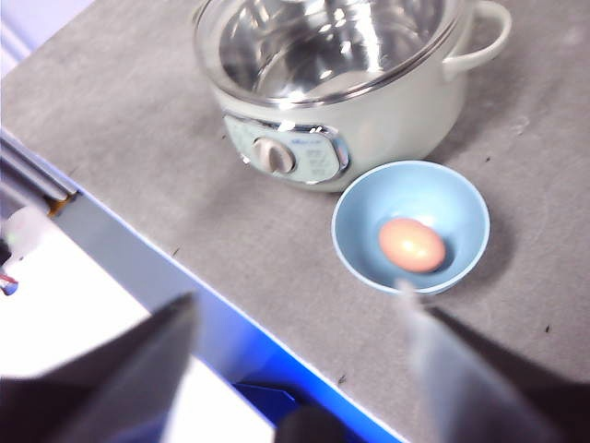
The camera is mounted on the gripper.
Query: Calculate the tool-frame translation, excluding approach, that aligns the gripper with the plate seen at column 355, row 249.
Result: 4.7 centimeters right / 8.2 centimeters down
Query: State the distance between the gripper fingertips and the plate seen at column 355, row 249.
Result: 23.2 centimeters
